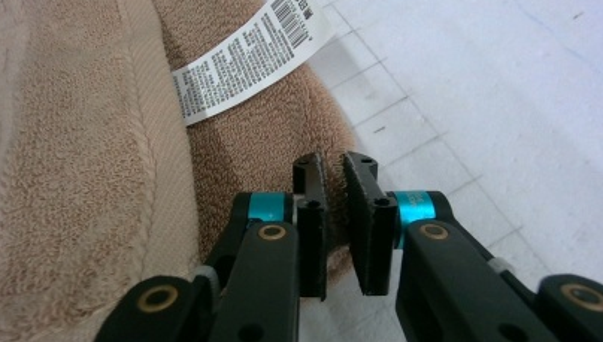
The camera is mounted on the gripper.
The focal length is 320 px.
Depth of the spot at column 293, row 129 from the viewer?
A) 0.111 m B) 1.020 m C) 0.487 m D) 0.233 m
A) 0.111 m
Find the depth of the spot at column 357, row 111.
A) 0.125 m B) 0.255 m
A) 0.125 m
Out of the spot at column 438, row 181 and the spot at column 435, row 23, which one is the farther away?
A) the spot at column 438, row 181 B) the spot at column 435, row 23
B) the spot at column 435, row 23
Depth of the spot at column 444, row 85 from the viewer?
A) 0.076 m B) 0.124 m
B) 0.124 m
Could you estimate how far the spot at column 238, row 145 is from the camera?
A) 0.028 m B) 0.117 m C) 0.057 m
B) 0.117 m
